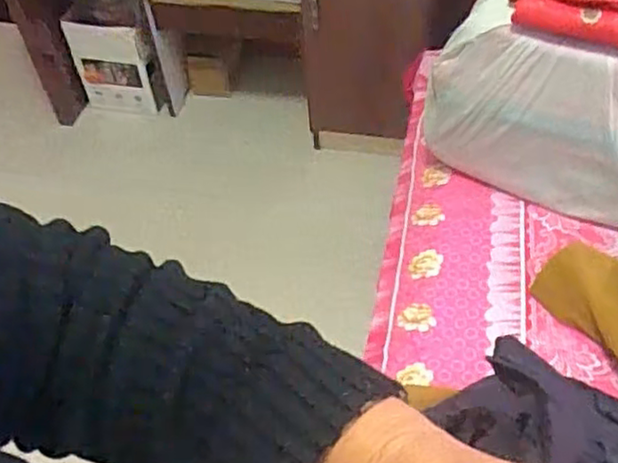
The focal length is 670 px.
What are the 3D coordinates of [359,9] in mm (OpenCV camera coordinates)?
(114, -506, 1493)

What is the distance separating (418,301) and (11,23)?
5.093ft

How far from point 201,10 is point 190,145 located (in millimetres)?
479

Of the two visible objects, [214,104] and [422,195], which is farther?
[214,104]

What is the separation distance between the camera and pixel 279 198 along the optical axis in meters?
2.07

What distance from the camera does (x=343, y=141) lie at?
186.8 centimetres

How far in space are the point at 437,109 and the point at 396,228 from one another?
7.94 inches

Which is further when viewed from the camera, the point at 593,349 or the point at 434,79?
the point at 434,79

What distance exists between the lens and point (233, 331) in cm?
28.5

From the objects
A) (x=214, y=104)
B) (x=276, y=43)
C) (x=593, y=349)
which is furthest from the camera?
(x=214, y=104)

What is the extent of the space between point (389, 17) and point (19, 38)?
1106 millimetres

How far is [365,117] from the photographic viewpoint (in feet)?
5.90

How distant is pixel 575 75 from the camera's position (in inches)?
33.48

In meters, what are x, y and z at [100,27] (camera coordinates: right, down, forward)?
(-0.538, -0.535, 1.793)

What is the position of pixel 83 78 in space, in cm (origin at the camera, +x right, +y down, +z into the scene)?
(-63.0, -43.4, 195.8)

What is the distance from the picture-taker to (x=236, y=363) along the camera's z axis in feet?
0.89

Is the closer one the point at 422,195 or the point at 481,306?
the point at 481,306

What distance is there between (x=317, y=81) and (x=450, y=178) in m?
0.79

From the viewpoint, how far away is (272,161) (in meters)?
2.02

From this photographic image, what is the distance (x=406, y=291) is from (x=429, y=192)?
185 mm

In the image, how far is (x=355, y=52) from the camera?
163.7 centimetres

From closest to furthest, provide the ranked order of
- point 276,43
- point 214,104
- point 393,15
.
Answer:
1. point 393,15
2. point 276,43
3. point 214,104

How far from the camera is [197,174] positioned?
2119mm
